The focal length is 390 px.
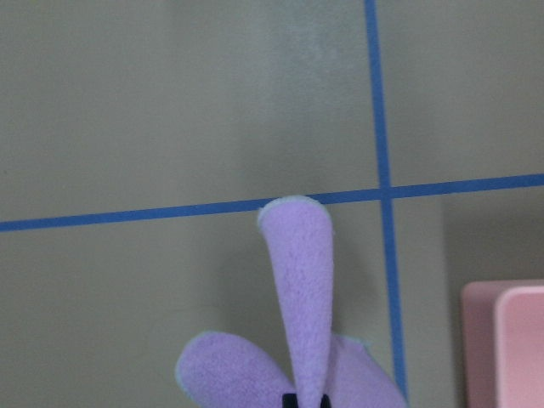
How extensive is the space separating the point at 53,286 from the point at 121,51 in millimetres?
245

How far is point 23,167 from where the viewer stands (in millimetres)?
406

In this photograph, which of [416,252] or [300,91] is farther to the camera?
[300,91]

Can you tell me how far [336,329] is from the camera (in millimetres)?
345

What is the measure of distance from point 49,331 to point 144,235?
0.136 m

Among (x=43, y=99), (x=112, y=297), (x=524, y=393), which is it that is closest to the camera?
(x=524, y=393)

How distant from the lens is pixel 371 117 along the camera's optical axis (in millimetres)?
354

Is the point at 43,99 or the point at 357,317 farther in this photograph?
the point at 43,99

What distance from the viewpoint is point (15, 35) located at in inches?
16.53

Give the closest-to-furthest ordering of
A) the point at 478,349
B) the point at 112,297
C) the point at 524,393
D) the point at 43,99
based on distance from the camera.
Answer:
the point at 478,349
the point at 524,393
the point at 112,297
the point at 43,99

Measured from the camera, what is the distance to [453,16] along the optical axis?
34.8 cm

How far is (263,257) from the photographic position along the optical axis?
360mm

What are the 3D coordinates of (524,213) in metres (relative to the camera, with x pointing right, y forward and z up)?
(0.209, 0.327, -0.009)

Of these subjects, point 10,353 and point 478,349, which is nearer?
point 478,349

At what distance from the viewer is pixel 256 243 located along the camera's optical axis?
362 millimetres

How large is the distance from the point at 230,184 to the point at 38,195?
202mm

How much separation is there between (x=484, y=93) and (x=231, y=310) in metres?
0.295

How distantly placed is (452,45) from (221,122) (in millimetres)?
219

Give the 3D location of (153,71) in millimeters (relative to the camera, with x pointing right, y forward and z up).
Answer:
(-119, 391, 130)

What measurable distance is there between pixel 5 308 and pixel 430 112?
45.4cm

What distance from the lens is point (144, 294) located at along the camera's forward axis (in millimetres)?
375

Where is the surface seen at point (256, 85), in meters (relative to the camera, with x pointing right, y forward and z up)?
(-0.016, 0.373, 0.111)

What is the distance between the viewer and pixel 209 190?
0.373 metres
